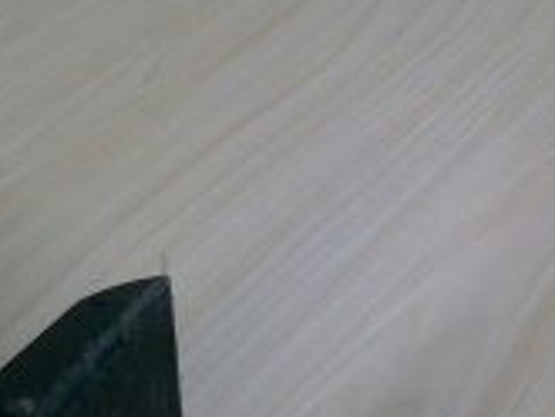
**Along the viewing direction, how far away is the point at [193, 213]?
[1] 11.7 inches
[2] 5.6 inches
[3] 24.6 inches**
1

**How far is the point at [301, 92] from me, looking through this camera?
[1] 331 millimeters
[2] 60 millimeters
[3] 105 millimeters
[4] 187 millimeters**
1

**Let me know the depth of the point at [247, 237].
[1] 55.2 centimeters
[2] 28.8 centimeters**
2

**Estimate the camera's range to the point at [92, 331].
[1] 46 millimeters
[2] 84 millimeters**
2

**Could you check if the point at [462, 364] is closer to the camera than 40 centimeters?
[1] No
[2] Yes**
2

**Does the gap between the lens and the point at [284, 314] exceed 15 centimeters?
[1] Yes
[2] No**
1

